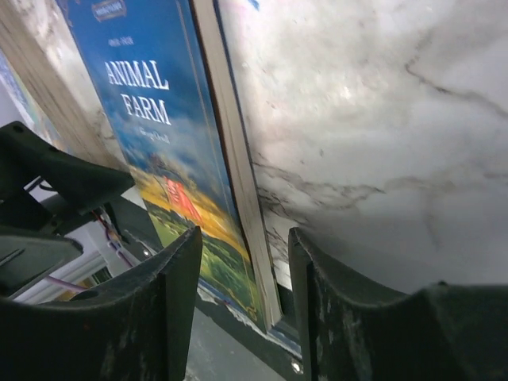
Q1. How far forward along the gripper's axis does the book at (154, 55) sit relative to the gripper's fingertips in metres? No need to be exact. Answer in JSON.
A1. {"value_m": 0.06}

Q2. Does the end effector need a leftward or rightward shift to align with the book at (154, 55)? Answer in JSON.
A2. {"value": "left"}

